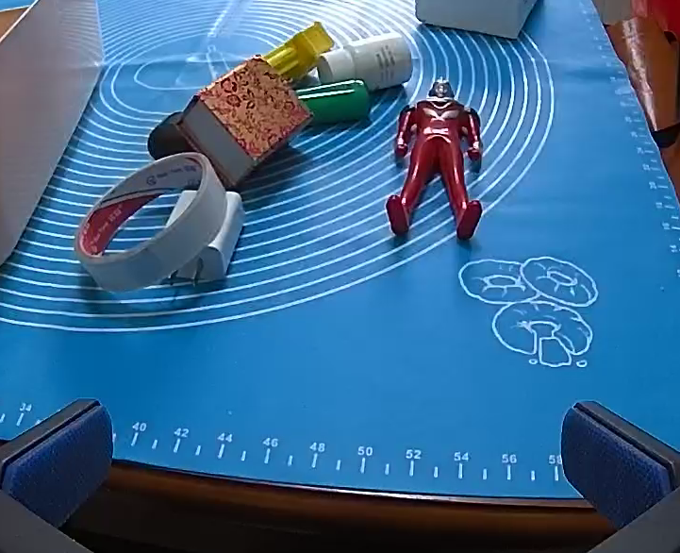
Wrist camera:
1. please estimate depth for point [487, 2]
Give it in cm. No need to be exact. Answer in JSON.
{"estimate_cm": 54}
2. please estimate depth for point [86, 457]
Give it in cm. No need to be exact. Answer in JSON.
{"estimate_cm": 12}
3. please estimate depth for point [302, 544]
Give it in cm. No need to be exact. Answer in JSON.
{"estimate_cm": 28}
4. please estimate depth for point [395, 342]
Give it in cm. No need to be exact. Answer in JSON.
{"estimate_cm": 33}
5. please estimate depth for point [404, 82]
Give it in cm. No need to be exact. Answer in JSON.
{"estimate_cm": 49}
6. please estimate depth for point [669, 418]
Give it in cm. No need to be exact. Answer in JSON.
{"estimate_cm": 29}
